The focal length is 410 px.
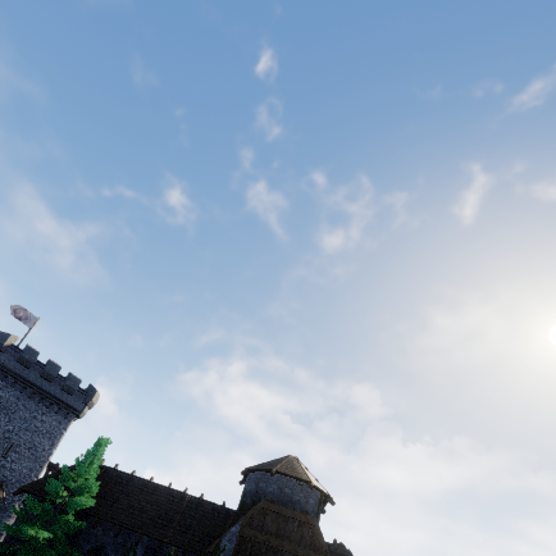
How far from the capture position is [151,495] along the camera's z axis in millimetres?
23639

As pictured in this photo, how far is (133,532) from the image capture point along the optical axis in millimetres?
21133

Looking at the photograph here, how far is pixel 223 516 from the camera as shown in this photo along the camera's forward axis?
924 inches

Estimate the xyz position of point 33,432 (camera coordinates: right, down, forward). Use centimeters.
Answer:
(-2362, 1522, 3567)

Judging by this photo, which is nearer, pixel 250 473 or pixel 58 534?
pixel 58 534

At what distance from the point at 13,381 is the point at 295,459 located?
28.0m

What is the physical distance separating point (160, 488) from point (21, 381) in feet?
69.5

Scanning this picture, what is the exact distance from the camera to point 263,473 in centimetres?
2537

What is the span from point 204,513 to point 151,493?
3.57 meters

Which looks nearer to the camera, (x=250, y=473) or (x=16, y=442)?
(x=250, y=473)

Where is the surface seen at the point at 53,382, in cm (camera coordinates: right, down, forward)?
(-2284, 1094, 3822)

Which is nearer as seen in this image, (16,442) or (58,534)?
(58,534)

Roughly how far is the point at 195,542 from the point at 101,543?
5.34m

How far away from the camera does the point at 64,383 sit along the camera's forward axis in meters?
38.7

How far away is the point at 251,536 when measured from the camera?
19.5 metres

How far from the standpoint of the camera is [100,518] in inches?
830

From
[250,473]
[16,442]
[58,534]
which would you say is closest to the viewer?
[58,534]

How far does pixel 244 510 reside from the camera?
79.3 ft

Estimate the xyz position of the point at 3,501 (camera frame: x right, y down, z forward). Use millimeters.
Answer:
(-24459, 20130, 31805)

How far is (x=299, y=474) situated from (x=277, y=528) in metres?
5.44

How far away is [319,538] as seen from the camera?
1986 cm

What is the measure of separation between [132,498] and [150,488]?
1.38m

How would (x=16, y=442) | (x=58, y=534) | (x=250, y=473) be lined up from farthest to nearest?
(x=16, y=442) → (x=250, y=473) → (x=58, y=534)
